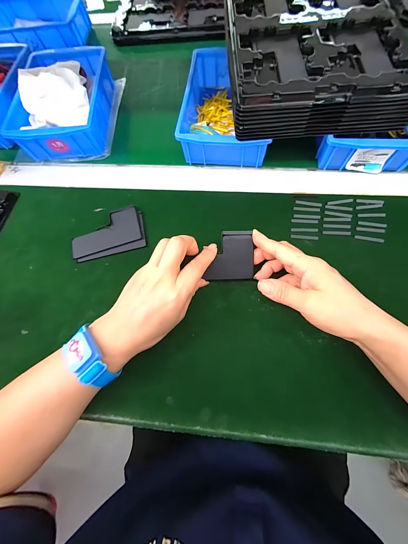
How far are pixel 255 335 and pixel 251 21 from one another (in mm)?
408

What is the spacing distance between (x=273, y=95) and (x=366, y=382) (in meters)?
0.325

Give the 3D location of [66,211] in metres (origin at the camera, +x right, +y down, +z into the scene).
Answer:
(-0.208, -0.096, 0.363)

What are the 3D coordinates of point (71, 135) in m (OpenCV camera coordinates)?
(-0.197, -0.205, 0.342)

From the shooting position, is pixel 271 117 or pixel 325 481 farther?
pixel 325 481

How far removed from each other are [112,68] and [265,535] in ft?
2.338

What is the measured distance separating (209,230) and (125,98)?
31.2 cm

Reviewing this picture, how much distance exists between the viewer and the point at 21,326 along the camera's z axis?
0.322 metres

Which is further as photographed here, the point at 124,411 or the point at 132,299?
the point at 124,411

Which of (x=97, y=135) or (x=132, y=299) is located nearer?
(x=132, y=299)

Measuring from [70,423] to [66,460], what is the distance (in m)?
0.886

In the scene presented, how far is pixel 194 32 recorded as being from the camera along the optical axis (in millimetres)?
452

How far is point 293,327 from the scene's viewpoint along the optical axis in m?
0.293

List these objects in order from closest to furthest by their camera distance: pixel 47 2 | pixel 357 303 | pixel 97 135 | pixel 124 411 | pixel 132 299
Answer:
pixel 357 303
pixel 132 299
pixel 124 411
pixel 97 135
pixel 47 2

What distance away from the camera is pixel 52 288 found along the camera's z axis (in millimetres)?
333

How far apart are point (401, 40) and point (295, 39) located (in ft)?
0.403

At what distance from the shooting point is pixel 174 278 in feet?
0.817

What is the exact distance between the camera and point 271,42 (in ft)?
0.899

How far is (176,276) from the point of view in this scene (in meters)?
0.252

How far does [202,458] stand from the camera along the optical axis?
0.316 meters

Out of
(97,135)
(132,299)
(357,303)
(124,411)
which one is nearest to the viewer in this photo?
(357,303)

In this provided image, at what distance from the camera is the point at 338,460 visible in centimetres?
44.6

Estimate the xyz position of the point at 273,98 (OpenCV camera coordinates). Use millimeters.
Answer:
(78, -196, 246)
